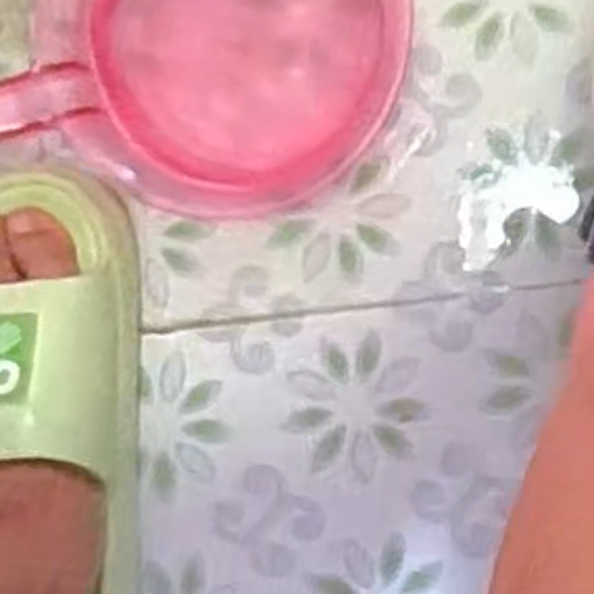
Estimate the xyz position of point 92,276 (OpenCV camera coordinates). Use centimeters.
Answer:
(-9.6, -1.1, 61.3)

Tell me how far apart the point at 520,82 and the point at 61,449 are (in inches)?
11.04

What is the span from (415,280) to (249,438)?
115 millimetres

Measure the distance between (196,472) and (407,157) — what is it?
0.622ft

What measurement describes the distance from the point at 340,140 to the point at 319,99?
0.076 feet

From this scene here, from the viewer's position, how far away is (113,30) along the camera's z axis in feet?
1.957

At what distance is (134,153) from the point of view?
1.962 feet

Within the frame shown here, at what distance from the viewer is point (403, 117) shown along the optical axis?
2.045ft

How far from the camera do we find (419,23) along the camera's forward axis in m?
0.624

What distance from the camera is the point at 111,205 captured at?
2.090 ft

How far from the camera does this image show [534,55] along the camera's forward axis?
2.022 ft

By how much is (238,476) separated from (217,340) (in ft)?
0.224

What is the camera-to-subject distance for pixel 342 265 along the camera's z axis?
2.085 ft

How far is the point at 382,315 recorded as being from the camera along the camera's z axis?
0.635 meters

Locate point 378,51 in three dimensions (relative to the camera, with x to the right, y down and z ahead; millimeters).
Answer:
(40, -121, 613)

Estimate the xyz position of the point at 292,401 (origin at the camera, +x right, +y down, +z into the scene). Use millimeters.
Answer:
(-2, 52, 642)

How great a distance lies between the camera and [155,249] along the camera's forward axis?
65.2 cm

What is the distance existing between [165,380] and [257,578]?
11.0cm
